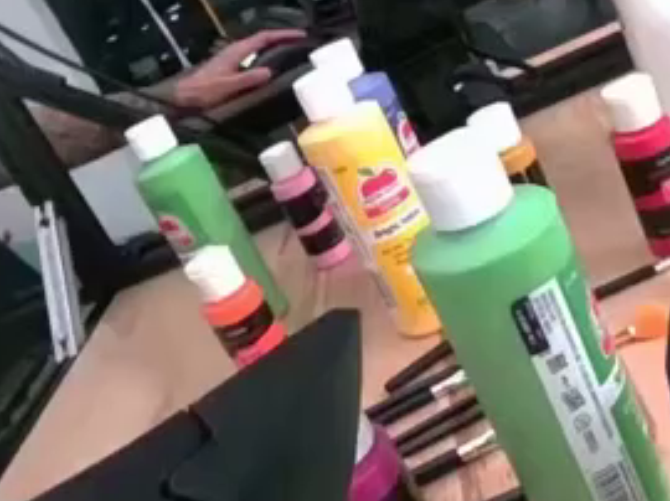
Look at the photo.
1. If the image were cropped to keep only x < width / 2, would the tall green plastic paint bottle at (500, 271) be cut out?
Yes.
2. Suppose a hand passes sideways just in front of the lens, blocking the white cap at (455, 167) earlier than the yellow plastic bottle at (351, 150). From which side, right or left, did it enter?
Right.
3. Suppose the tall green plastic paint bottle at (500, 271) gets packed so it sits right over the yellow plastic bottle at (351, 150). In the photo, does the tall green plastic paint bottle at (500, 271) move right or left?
Left.
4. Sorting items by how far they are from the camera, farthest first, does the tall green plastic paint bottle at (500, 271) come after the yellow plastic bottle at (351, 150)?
Yes.
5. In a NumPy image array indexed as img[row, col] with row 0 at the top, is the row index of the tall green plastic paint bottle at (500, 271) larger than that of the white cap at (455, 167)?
Yes.
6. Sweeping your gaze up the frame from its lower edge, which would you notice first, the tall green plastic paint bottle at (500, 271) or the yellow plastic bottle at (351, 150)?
The tall green plastic paint bottle.
